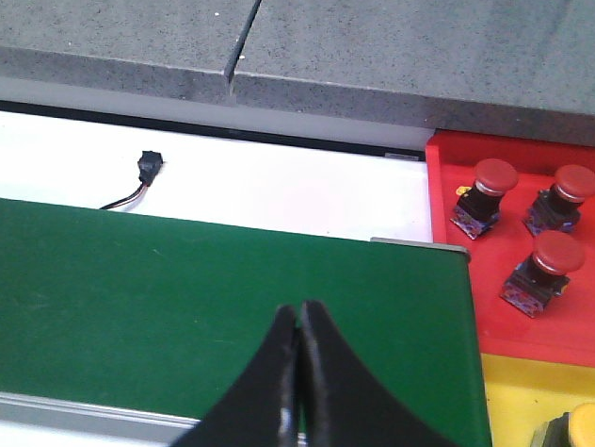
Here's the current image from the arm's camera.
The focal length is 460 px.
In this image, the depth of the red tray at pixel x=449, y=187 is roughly 50.0cm.
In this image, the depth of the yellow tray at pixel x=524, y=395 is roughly 36.9cm.
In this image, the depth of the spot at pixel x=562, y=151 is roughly 48.5cm.
